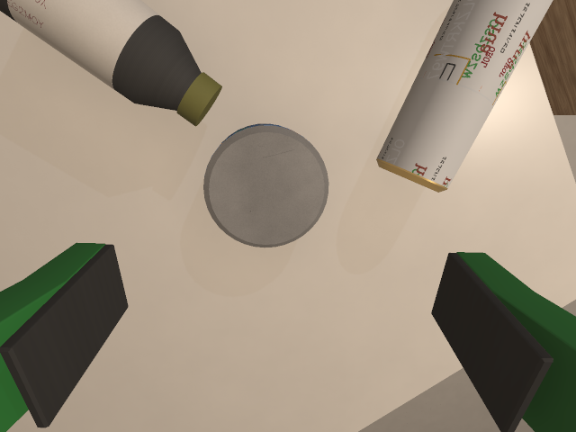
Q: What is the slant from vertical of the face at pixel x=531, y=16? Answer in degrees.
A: 73
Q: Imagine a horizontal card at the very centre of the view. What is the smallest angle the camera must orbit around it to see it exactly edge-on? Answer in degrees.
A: 70
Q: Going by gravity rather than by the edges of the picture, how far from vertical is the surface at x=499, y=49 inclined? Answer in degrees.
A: 87
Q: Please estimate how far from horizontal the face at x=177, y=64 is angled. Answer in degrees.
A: 41
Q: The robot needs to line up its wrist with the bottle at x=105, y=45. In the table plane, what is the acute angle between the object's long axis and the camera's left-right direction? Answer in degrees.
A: 37
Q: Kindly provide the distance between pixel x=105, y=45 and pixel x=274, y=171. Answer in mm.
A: 112
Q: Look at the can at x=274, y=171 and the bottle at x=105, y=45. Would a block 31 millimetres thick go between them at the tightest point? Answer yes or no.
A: No.
